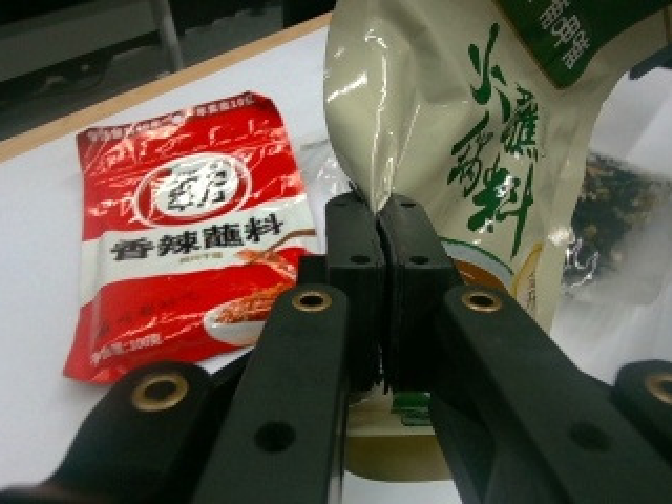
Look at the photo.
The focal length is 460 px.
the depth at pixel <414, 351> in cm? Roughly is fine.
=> about 9cm
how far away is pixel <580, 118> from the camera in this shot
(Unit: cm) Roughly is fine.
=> about 16cm
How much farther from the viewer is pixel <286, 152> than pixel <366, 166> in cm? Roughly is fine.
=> about 24cm
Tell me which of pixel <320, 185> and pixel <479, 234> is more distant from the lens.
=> pixel <320, 185>
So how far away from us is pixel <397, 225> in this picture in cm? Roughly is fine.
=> about 10cm
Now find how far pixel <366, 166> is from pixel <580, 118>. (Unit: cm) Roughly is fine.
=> about 10cm
